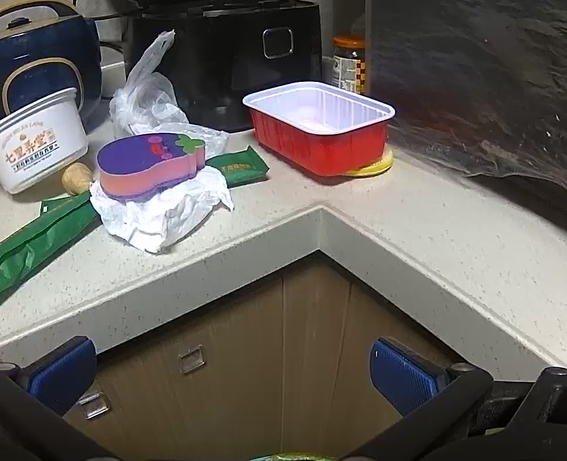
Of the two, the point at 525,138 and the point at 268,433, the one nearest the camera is the point at 525,138.
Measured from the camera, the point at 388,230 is 40.3 cm away.
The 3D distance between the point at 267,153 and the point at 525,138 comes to 30.8 cm.
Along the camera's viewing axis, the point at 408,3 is 43.0 cm out.
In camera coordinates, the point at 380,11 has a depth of 46.9 cm.
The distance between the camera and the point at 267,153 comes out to 54.1 cm.
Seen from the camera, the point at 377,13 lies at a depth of 47.4 cm.
